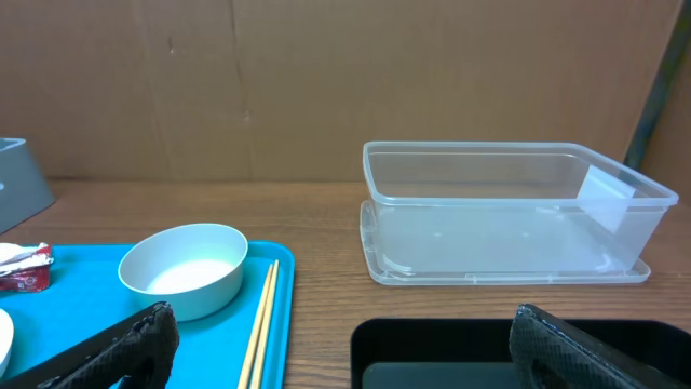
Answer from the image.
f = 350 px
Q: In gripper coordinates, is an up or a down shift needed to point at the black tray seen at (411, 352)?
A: In the gripper's own frame, the vertical direction toward the black tray seen at (411, 352) is down.
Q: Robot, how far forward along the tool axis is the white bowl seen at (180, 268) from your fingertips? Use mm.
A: Estimated 251 millimetres.
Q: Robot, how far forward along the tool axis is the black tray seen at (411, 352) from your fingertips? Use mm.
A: Estimated 136 millimetres.
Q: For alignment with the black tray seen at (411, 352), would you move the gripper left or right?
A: The answer is right.
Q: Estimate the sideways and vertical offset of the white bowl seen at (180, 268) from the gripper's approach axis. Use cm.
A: Move the gripper 18.4 centimetres to the left and 17.0 centimetres down.
